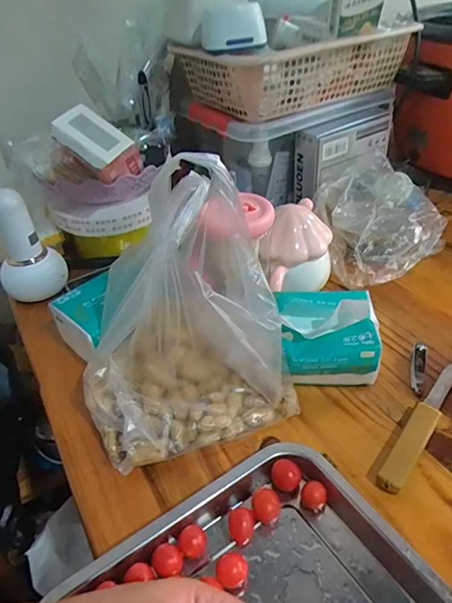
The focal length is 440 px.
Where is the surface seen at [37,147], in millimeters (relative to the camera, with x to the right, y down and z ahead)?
(-248, -202, 572)

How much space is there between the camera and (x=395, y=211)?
59.7 centimetres

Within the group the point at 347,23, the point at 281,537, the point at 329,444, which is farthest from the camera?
the point at 347,23

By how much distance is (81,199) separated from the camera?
0.592m

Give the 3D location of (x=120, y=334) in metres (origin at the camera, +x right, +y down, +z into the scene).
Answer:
(-0.097, 0.030, 0.399)

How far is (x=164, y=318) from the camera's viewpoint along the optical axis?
38.5cm

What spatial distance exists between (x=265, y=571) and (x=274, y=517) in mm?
39

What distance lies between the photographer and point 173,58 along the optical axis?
655mm

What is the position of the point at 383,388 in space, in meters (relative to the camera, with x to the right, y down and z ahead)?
(0.165, 0.091, 0.455)

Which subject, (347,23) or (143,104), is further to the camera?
(143,104)

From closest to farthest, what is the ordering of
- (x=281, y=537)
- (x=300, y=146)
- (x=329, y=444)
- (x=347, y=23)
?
1. (x=281, y=537)
2. (x=329, y=444)
3. (x=347, y=23)
4. (x=300, y=146)

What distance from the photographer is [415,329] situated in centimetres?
51.6

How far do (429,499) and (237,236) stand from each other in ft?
0.889

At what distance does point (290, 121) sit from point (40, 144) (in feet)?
1.107

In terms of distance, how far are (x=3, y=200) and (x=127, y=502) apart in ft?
1.234

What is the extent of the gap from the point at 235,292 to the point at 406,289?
0.295m

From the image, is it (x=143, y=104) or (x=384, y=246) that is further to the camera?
(x=143, y=104)

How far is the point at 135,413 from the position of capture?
39.8cm

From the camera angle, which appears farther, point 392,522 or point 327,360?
point 327,360

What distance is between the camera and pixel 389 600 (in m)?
0.313

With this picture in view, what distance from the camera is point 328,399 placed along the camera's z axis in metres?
0.445

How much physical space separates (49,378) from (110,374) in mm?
128

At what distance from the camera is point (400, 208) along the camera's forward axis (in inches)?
23.65
